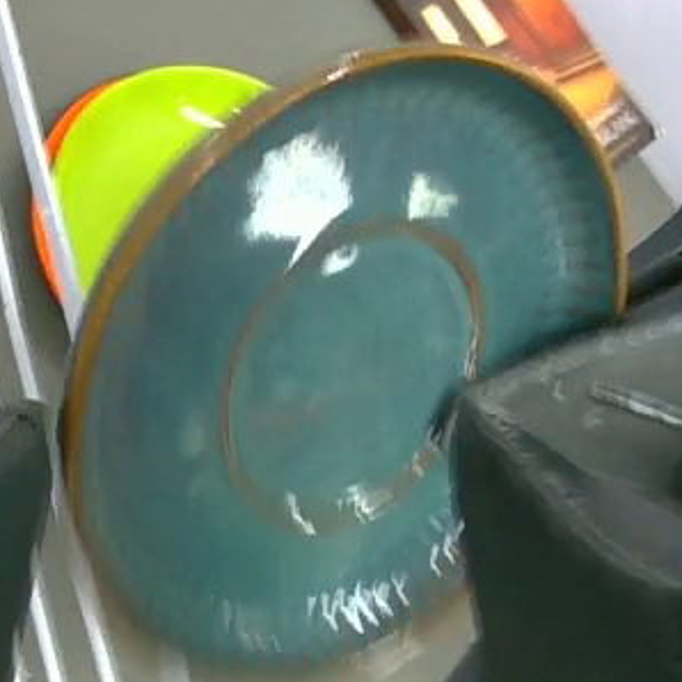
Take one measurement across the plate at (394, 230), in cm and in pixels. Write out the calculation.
True size ~ 13.4 cm
Edge pixels: (163, 634), (493, 58)
Size in the image = sqrt((493 - 163)**2 + (634 - 58)**2) = 664 px
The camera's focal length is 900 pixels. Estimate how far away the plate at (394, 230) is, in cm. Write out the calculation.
Depth = focal length * true size / size in the image = 900 * 13.4 / 664 = 18.2 cm
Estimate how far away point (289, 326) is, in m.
0.19
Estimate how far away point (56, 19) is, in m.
0.40
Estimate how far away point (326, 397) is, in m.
0.20
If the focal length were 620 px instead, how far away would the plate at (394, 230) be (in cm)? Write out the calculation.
Depth = focal length * true size / size in the image = 620 * 13.4 / 664 = 12.5 cm
